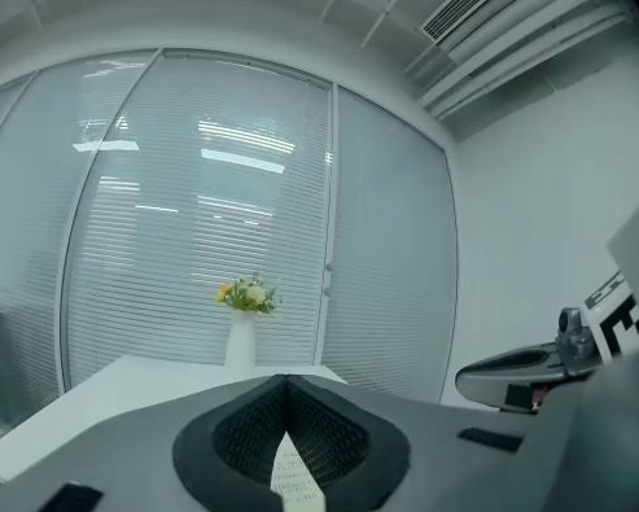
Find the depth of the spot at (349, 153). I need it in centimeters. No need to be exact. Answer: 101cm
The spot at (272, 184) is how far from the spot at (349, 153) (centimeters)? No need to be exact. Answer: 49cm
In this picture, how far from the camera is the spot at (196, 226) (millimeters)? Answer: 618mm
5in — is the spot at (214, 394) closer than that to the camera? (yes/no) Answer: yes
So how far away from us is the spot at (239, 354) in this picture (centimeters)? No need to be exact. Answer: 46cm
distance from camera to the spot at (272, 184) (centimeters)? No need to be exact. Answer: 78cm
